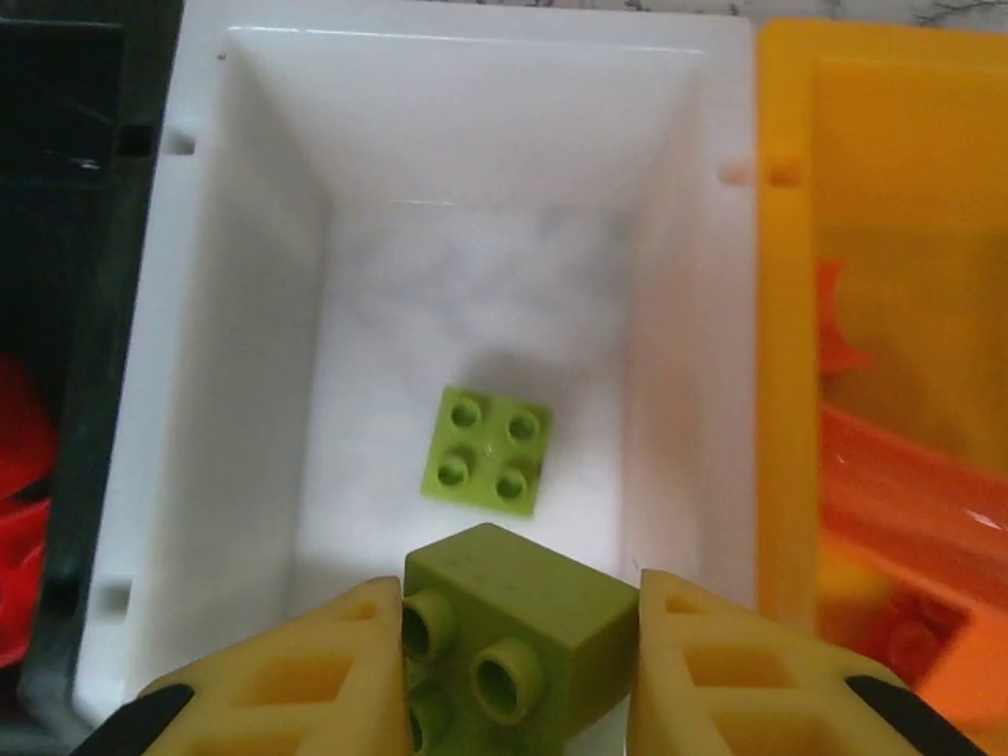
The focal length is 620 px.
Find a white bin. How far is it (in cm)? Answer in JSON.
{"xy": [238, 315], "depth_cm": 13.8}
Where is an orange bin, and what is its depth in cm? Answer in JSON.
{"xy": [789, 315], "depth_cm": 11.5}
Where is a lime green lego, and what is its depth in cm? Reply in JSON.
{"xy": [520, 646], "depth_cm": 7.9}
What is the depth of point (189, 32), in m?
0.126
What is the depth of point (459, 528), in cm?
18.7
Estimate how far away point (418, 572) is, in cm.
9.2
